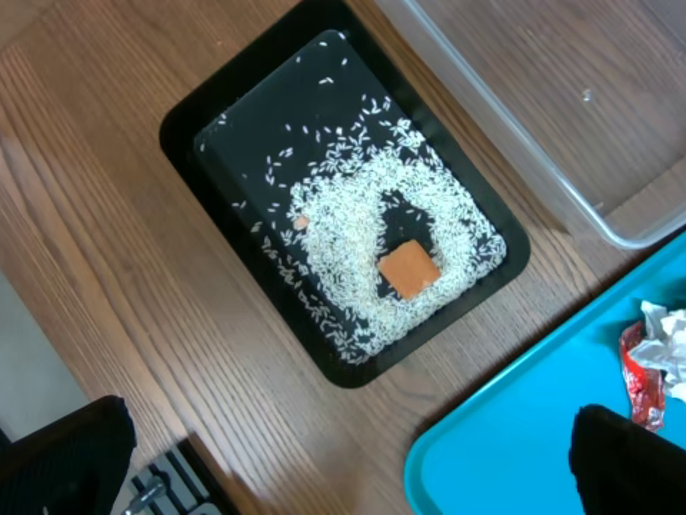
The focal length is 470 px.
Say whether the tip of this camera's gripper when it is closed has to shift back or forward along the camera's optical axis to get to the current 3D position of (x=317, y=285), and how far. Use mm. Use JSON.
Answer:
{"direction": "forward", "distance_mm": 301}

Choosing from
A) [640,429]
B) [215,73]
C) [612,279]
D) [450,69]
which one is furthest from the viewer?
[215,73]

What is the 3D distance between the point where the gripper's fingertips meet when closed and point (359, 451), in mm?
328

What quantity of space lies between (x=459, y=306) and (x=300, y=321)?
13.3 centimetres

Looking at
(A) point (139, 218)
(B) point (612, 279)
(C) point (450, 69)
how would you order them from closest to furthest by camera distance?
(C) point (450, 69)
(B) point (612, 279)
(A) point (139, 218)

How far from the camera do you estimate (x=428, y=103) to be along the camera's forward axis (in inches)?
15.18

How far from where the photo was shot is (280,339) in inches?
15.94

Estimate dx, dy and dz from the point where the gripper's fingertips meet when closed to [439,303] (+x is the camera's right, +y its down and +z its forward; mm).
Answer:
(78, 4, 286)

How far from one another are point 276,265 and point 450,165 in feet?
0.554

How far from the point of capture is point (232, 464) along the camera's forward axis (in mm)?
412

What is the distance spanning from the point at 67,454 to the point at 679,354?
0.376m

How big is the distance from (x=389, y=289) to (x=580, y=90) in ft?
0.731

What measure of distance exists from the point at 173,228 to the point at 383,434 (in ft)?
0.846

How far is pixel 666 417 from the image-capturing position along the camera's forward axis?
0.356m

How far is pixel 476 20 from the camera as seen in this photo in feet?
1.247

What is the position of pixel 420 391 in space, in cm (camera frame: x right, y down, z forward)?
(6.5, 11.2, 38.8)

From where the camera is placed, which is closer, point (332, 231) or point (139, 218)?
point (332, 231)

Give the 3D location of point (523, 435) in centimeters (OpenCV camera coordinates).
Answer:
(14.7, 14.5, 37.3)

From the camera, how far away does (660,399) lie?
34.4 centimetres

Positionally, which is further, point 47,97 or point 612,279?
point 47,97

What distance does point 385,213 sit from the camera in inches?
15.24

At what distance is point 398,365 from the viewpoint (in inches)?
15.38

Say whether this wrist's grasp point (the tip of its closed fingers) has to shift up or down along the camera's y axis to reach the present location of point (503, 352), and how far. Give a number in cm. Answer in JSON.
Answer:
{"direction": "down", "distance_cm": 4.4}

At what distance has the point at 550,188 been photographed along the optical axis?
1.170 feet

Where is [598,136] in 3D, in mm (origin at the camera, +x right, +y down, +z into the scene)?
(205, -97, 366)

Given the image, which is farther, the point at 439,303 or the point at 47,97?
the point at 47,97

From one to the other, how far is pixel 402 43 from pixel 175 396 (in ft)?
1.205
